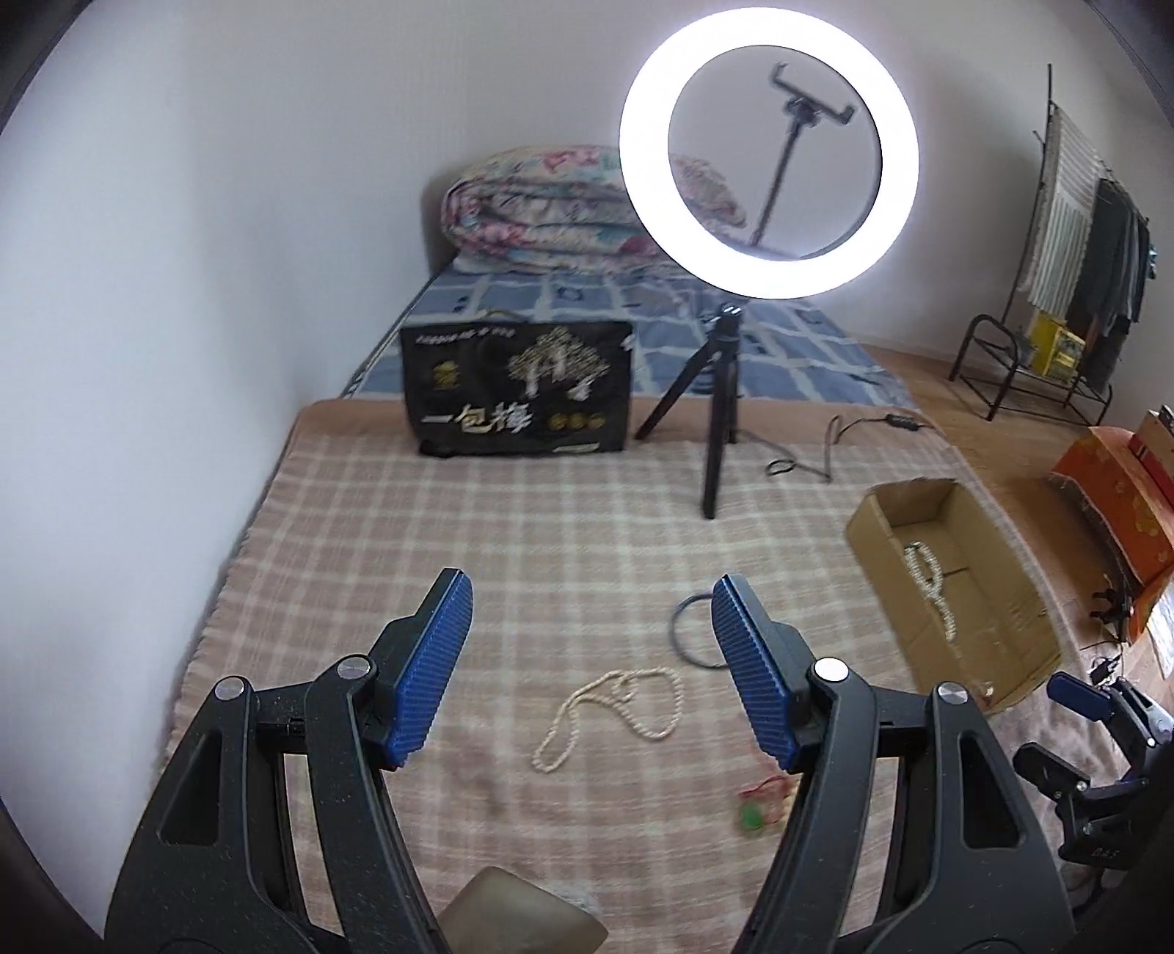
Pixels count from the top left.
Whats the length of the black snack bag
Measure in cm.
Answer: 23.3 centimetres
Guess how far the black tripod at pixel column 723, row 336 is from the lens. Measure in cm.
Answer: 39.6 centimetres
Find the distance between the black tripod at pixel column 723, row 336 and the black snack bag at pixel column 483, row 385. Measure in cm.
Answer: 24.0 centimetres
